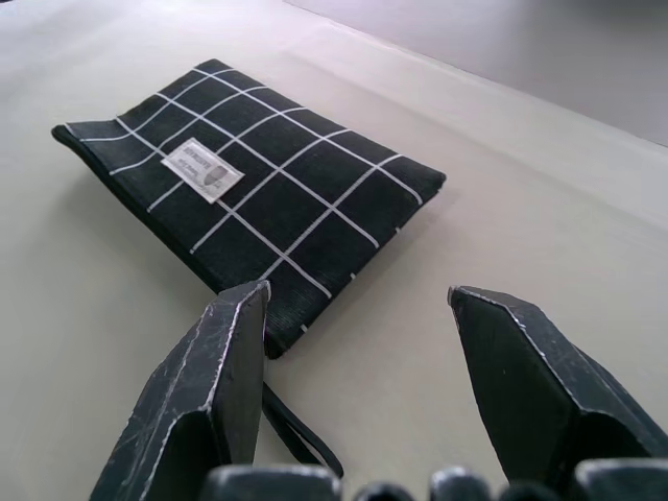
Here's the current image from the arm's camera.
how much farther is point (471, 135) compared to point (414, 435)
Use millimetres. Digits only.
90
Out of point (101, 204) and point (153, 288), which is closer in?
point (153, 288)
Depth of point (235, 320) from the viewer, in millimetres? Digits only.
72
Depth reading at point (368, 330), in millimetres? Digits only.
194
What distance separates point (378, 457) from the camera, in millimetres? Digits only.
162
